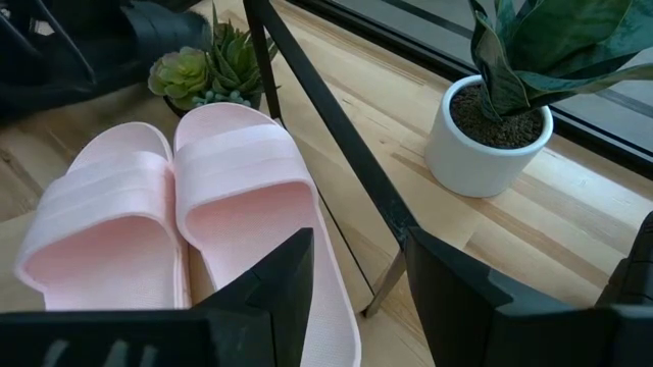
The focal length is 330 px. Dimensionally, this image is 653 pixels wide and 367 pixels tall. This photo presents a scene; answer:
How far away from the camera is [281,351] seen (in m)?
0.063

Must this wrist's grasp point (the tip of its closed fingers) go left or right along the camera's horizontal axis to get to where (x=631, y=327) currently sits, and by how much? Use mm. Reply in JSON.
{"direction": "right", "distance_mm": 21}

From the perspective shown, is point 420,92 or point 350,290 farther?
point 420,92

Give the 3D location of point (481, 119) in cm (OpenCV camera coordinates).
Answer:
(13.2, -5.8, 29.2)

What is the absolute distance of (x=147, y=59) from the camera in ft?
1.194

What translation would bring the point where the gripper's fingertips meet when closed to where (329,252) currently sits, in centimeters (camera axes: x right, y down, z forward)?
(-1.3, 2.7, 11.3)

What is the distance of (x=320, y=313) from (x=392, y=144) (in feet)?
0.717

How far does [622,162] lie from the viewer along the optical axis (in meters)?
0.347

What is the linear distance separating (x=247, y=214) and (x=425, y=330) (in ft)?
0.546

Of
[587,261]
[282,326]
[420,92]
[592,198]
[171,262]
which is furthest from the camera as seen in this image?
[420,92]

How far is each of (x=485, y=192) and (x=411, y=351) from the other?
163mm

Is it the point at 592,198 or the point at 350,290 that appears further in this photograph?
the point at 592,198

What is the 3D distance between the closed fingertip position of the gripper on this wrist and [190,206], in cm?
14.4

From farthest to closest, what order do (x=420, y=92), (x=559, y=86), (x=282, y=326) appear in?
(x=420, y=92)
(x=559, y=86)
(x=282, y=326)

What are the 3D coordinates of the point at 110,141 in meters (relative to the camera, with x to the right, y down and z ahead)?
(-0.190, -0.037, 0.279)

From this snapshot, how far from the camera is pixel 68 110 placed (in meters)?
0.405

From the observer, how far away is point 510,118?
0.289m

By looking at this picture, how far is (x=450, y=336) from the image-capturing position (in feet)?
0.243

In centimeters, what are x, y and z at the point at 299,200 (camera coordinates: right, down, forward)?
(-2.4, 1.1, 23.6)

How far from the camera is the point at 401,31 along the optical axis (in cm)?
44.5

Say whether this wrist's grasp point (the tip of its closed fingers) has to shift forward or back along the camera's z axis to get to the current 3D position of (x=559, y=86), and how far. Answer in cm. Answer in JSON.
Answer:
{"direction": "forward", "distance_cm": 7.6}

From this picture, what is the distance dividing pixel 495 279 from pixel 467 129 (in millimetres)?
245

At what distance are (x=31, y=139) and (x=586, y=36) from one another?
54.3cm

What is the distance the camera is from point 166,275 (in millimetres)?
226

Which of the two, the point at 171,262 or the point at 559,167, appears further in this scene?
the point at 559,167

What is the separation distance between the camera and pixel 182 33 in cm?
36.8

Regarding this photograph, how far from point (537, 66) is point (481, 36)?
0.043 m
